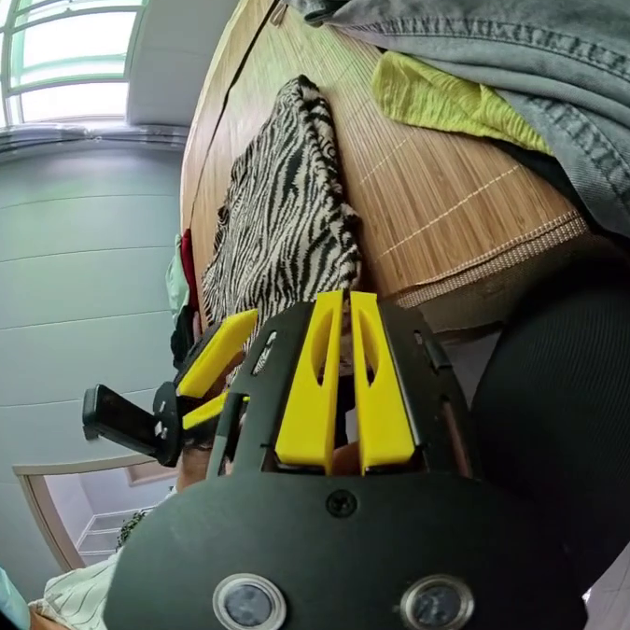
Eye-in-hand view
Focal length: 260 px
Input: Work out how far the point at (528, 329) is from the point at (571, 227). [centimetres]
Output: 6.2 centimeters
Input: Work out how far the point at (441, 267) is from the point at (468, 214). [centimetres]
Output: 3.4 centimeters
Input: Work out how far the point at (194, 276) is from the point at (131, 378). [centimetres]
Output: 98.4 centimeters
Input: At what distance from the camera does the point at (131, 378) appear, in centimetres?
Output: 141.8 centimeters
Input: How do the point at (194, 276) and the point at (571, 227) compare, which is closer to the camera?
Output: the point at (571, 227)
